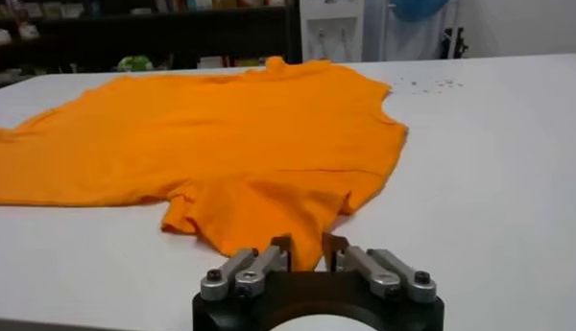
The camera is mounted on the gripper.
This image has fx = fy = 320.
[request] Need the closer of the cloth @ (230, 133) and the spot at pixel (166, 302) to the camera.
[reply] The closer one is the spot at pixel (166, 302).
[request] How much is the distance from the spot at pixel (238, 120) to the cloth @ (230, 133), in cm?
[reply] Estimated: 4.3 cm.
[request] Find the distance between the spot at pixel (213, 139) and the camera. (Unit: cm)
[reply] About 37.8 cm from the camera.
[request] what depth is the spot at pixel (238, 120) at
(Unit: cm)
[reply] I'd estimate 42.9 cm.
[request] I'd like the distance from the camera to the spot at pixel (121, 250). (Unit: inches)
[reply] 9.2 in from the camera.
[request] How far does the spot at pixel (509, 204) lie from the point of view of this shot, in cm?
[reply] The camera is 24.3 cm from the spot at pixel (509, 204).
